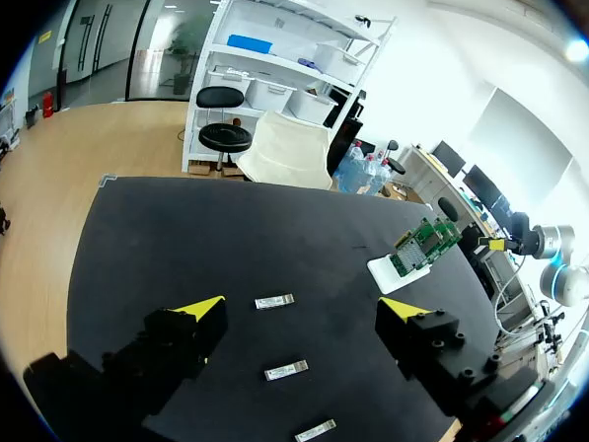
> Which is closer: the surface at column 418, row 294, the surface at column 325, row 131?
Looks like the surface at column 418, row 294.
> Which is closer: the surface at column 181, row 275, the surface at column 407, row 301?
Looks like the surface at column 181, row 275.
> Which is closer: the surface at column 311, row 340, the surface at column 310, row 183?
Looks like the surface at column 311, row 340.
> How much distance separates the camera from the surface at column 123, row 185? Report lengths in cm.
28.6 cm from the camera.
